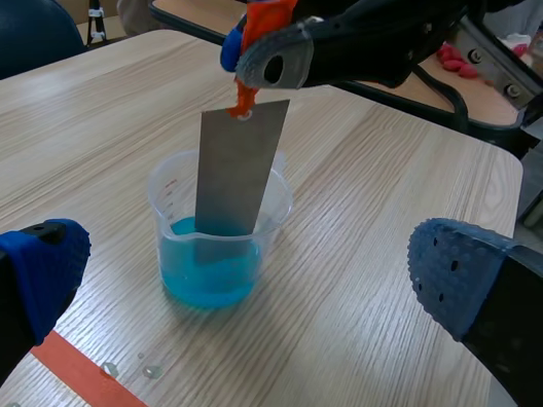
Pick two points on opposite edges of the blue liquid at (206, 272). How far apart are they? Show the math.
True size ≈ 6.9 cm
Edge pixels: (161, 272), (257, 274)
Size in pixels = √((257 − 161)² + (274 − 272)²) = 96 px
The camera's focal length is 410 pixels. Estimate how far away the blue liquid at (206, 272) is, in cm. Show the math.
Distance = focal length × true size / size in pixels = 410 × 6.9 / 96 = 29.5 cm
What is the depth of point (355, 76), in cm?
16.7
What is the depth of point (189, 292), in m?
0.285
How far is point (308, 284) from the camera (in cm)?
32.2
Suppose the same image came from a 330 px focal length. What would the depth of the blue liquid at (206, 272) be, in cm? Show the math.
Distance = focal length × true size / size in pixels = 330 × 6.9 / 96 = 23.7 cm
